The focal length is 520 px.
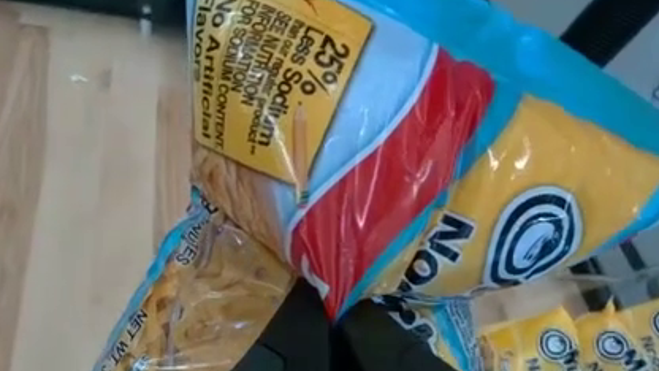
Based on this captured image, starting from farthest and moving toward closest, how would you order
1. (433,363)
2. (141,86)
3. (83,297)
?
(141,86), (83,297), (433,363)

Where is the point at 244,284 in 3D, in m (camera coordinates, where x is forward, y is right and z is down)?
(0.119, -0.020, 0.024)

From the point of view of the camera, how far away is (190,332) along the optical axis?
12.1 centimetres

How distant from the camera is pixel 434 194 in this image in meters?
0.109

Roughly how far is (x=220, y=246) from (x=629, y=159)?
3.76 inches

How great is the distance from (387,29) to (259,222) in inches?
1.94

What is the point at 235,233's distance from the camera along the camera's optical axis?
12.2 cm

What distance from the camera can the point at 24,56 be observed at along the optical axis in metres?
0.450

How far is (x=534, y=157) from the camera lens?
0.383 ft

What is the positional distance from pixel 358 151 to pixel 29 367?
1.005 feet

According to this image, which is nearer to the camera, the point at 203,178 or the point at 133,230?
the point at 203,178

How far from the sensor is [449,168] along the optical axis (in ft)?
0.360

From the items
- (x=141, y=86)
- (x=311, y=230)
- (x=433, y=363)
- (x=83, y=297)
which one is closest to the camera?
(x=433, y=363)

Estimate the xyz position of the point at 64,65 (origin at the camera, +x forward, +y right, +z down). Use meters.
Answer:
(0.462, -0.251, -0.114)

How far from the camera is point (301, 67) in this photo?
4.30 inches

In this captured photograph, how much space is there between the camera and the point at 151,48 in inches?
20.39

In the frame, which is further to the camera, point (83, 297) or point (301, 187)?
point (83, 297)

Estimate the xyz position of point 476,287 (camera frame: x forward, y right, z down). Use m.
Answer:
(0.123, 0.034, 0.024)

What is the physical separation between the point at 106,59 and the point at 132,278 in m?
0.238

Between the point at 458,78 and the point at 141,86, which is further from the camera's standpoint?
the point at 141,86

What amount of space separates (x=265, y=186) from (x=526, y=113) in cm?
5.9

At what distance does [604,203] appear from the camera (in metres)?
0.122

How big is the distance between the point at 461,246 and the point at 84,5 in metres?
0.531
